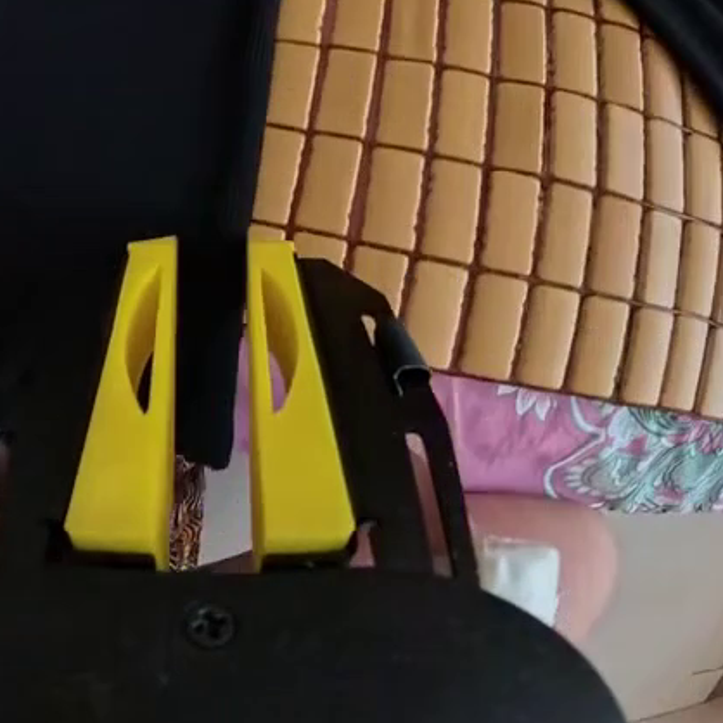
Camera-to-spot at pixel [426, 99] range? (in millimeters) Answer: Roughly 178 millimetres.
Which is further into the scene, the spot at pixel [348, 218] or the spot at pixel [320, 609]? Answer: The spot at pixel [348, 218].
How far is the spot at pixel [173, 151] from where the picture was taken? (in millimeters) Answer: Roughly 168 millimetres.
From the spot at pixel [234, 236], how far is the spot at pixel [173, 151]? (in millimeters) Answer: Roughly 45 millimetres.
